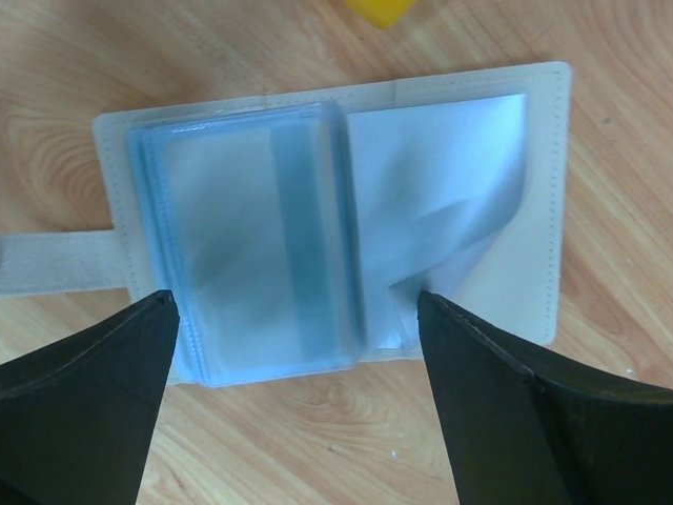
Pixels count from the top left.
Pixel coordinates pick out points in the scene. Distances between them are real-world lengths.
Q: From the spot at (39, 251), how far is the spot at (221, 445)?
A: 107 millimetres
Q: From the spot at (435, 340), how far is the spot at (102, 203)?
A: 123 millimetres
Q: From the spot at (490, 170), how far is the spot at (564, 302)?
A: 67 millimetres
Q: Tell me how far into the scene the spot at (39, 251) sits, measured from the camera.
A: 152 millimetres
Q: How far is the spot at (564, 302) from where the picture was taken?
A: 188 millimetres
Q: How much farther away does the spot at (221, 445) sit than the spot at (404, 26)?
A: 38 millimetres
